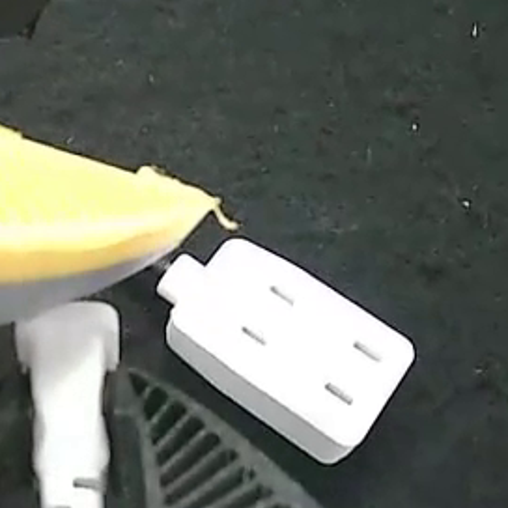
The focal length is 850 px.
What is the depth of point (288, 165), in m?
0.228
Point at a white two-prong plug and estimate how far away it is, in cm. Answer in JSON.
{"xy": [66, 437], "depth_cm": 11.5}
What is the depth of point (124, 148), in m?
0.227
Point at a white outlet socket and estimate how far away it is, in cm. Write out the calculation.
Pixel: (290, 346)
Edge pixels: (167, 269), (381, 412)
Apparent size = √((381 - 167)² + (412 - 269)²) = 257 px
Actual size ≈ 5.7 cm
Distance from the camera = focal length · actual size / apparent size = 850 · 5.7 / 257 = 18.9 cm
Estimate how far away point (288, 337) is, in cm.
18.3
